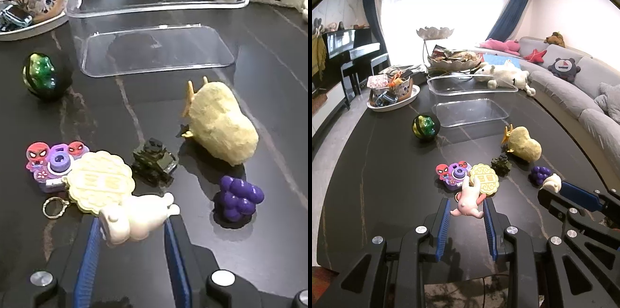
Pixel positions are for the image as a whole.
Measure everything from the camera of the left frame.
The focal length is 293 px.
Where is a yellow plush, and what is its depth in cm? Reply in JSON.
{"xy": [223, 122], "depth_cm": 23.9}
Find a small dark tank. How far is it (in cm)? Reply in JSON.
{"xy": [153, 161], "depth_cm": 24.9}
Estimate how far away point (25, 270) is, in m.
0.211
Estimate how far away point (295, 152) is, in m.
0.271
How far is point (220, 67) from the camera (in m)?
0.380
